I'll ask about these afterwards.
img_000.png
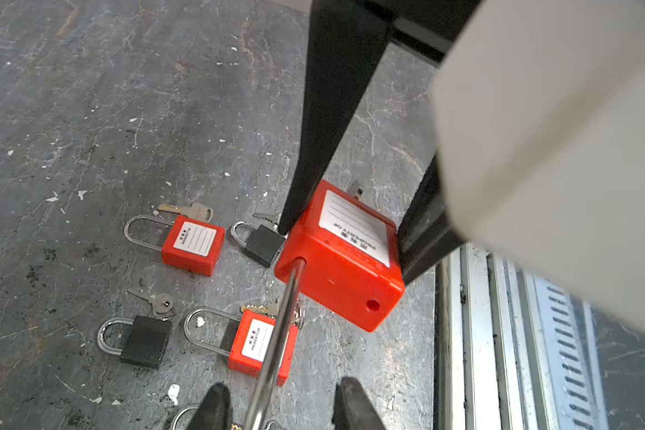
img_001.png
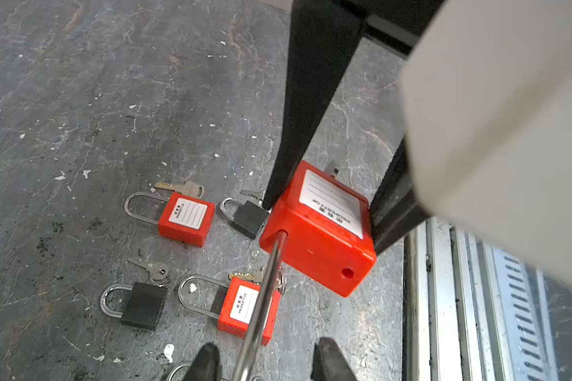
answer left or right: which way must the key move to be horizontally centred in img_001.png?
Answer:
Right.
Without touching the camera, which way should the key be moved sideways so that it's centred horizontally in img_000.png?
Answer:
Right.
